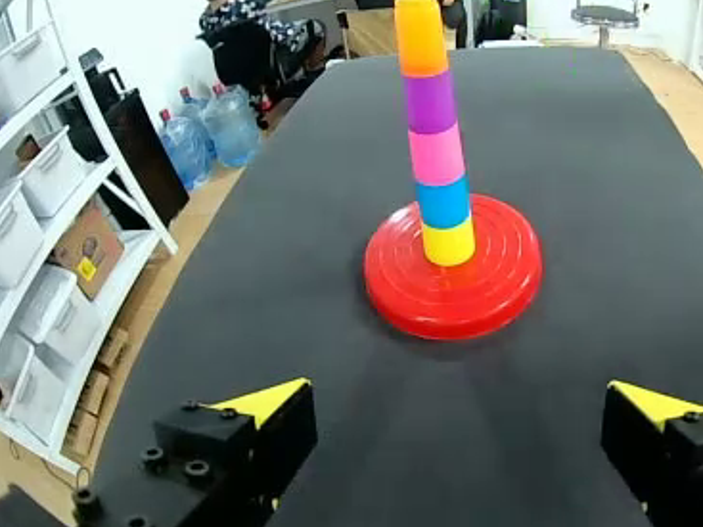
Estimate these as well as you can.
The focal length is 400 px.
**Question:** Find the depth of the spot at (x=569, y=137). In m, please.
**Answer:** 0.49m

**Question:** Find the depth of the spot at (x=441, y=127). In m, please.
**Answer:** 0.27m

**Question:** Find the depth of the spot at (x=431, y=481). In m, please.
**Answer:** 0.26m

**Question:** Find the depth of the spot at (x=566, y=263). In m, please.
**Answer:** 0.35m

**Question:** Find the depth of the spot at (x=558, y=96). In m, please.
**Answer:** 0.57m

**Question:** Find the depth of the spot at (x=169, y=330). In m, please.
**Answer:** 0.44m

